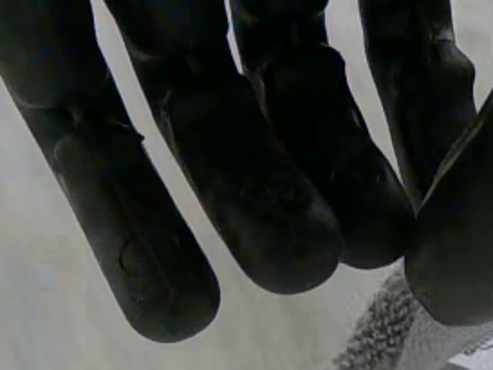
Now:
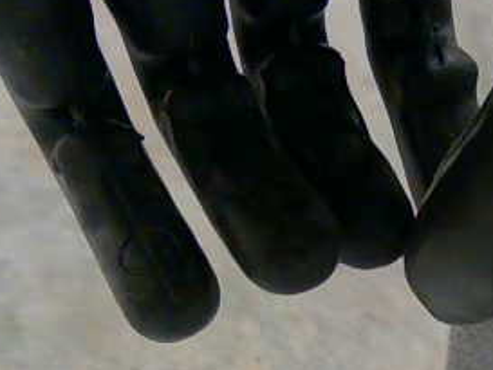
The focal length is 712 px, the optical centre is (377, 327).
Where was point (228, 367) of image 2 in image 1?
out of view
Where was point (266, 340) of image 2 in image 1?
out of view
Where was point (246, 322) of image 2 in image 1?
out of view
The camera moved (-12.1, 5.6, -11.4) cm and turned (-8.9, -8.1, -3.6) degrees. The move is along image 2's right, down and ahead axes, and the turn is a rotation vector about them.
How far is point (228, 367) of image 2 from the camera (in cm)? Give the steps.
Same point in image 1: out of view, so can't triangulate
Estimated depth: about 61.1 cm
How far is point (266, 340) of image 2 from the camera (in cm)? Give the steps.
Same point in image 1: out of view, so can't triangulate
Estimated depth: about 62.2 cm
